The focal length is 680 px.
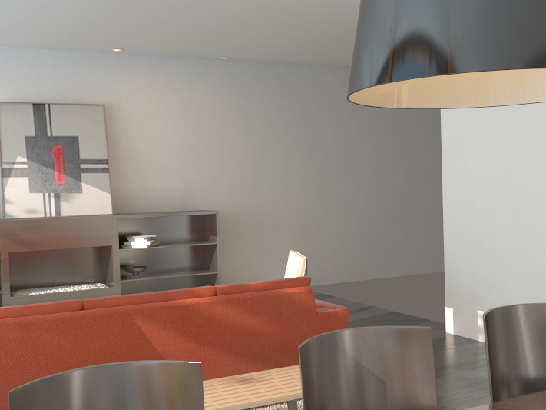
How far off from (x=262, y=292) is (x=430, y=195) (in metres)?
7.13

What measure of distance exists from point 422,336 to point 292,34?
603cm

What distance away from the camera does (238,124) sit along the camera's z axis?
9.25 m

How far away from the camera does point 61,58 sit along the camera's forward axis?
825 cm

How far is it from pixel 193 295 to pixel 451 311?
324cm

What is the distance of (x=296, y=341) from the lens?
4.24 m

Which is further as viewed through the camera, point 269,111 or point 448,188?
point 269,111

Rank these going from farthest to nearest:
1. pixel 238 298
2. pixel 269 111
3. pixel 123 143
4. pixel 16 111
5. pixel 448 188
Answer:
pixel 269 111 > pixel 123 143 > pixel 16 111 > pixel 448 188 > pixel 238 298

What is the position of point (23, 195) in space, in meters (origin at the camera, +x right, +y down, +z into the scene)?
(-2.81, -0.11, 7.76)

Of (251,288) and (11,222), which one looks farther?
(11,222)

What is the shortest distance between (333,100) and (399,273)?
112 inches

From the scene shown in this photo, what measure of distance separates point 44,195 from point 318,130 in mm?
3914

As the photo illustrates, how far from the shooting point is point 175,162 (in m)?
8.88

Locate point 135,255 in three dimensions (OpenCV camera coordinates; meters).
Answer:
(-1.70, 0.63, 8.50)

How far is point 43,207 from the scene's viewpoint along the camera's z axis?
7.83m

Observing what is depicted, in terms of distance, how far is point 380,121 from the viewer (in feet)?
33.7

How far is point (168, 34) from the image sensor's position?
24.8ft

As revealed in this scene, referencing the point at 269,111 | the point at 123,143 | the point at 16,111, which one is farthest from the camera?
the point at 269,111

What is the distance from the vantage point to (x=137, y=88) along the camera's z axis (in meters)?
8.65

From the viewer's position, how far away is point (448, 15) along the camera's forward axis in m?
1.15

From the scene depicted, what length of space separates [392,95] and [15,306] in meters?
2.67

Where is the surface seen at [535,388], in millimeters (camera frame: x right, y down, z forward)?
(950, 664, 2433)

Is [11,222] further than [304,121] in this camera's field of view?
No
